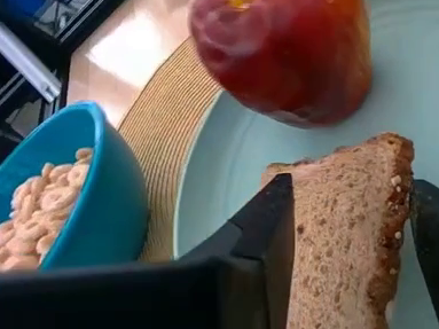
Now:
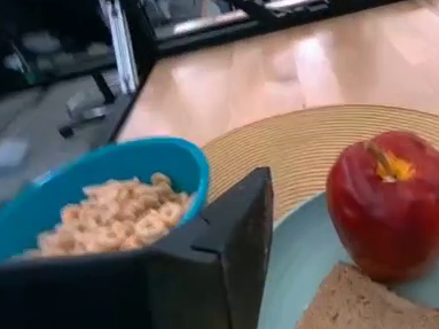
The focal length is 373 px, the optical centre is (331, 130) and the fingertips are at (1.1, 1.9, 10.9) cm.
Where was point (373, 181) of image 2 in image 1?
[229, 17]
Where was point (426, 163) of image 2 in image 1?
out of view
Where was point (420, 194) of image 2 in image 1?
out of view
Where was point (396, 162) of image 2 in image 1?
out of view
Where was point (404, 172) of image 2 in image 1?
out of view
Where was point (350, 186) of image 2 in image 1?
[206, 37]
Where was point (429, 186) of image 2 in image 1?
out of view
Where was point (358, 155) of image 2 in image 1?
out of view
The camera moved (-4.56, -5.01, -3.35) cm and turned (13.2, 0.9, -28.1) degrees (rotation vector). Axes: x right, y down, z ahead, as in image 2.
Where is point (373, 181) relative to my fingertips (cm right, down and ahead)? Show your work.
Same point in image 1: (229, 17)
Lens distortion: small
Without the rotation = (229, 17) rotated by (-13.2, -0.9, 28.1) degrees = (271, 69)
Shift in y = 69 − 181 = -112 px
Pixels from centre = 69 − 130 = -61 px
Depth = (focal length × move down − pixels from centre × move ahead) ÷ shift = (373 × (-5.01) − (-61) × (-3.35)) ÷ (-112) = (-1868.73 − 204.35) ÷ (-112) = -2073.08 ÷ (-112) = 18.5 cm
Right of the camera = (x − centre x) × depth ÷ focal length = (373 − 331) × 18.5 ÷ 373 = 2.1 cm
Down from the camera = (y − centre y) × depth ÷ focal length = (181 − 130) × 18.5 ÷ 373 = 2.5 cm
Offset = (right, down, depth) − fingertips = (2.1, 2.5, 18.5) − (1.1, 1.9, 10.9) = (1.0, 0.6, 7.6) cm
Between the fingers? no
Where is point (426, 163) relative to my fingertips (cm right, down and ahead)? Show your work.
Same point in image 1: out of view, so can't triangulate
Depth ≈ 18.3 cm
Right of the camera = (x − centre x) × depth ÷ focal length = (426 − 331) × 18.3 ÷ 373 = 4.7 cm
Down from the camera = (y − centre y) × depth ÷ focal length = (163 − 130) × 18.3 ÷ 373 = 1.6 cm
Offset = (right, down, depth) − fingertips = (4.7, 1.6, 18.3) − (1.1, 1.9, 10.9) = (3.6, -0.3, 7.4) cm
Between the fingers? no
